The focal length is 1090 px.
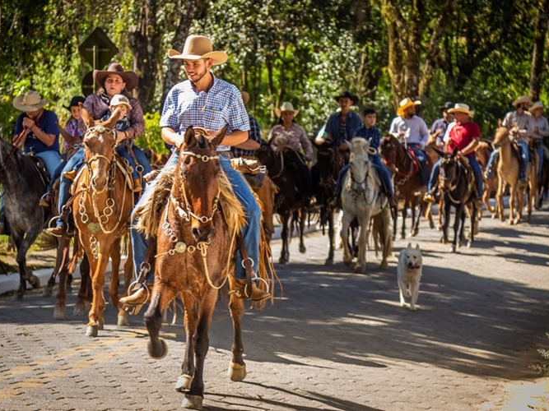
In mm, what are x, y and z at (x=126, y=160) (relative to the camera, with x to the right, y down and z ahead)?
(-1702, -515, 12543)

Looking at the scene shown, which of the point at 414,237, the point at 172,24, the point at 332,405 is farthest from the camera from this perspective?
the point at 172,24

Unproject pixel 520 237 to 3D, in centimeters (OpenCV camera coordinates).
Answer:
(551, 71, 2451)

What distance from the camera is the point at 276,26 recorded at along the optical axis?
1214 inches

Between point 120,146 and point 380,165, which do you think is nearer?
point 120,146

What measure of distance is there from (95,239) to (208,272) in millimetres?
3802

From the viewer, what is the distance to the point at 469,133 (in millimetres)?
22420

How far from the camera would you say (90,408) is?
8.40m

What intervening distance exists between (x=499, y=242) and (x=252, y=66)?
12706mm

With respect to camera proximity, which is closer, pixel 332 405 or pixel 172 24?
pixel 332 405

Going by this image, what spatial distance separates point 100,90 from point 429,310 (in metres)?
5.40

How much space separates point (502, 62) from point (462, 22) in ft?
9.72

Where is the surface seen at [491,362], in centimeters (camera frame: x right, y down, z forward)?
(235, 169, 1183)

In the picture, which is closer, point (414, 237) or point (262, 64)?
point (414, 237)

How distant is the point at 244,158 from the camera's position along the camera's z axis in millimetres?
10740

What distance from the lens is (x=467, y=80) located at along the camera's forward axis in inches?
1493

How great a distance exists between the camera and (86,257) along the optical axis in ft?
43.9

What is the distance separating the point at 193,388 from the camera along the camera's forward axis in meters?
8.54

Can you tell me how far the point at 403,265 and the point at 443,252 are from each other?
6950mm

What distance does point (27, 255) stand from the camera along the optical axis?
18923 mm

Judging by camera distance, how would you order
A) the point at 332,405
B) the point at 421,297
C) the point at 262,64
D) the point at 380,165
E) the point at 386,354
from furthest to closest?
the point at 262,64 > the point at 380,165 > the point at 421,297 > the point at 386,354 > the point at 332,405

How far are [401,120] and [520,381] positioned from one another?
45.4ft

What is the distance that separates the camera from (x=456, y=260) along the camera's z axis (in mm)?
20212
